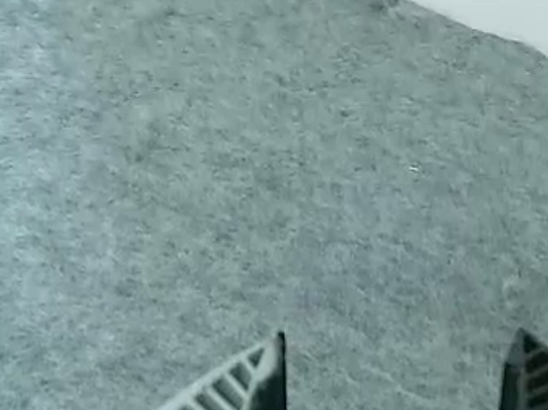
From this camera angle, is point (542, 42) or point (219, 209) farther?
point (542, 42)

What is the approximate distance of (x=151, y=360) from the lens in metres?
0.249

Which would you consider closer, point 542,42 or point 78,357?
point 78,357

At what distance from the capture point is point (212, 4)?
410 millimetres

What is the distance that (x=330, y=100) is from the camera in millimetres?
363

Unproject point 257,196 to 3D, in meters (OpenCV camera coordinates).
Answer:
(-0.007, -0.004, 0.310)

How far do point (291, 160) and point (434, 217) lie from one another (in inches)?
2.69

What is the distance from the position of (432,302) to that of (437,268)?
18 millimetres

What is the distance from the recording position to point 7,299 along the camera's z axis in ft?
0.857

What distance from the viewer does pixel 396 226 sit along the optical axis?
1.004 ft

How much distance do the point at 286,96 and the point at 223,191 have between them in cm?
7.5

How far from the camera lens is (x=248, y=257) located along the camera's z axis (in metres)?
0.286

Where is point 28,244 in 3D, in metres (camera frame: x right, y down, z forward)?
(-0.089, 0.015, 0.279)

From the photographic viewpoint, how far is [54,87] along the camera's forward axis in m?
0.344

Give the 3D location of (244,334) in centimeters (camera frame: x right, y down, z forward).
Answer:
(-1.0, 4.6, 26.0)

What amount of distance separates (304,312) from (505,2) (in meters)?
0.246

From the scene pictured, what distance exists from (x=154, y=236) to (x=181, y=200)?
0.022 meters

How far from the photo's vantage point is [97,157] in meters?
0.315

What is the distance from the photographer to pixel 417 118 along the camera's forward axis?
361 millimetres

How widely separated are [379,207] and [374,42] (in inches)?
5.11

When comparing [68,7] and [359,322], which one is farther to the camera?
[68,7]
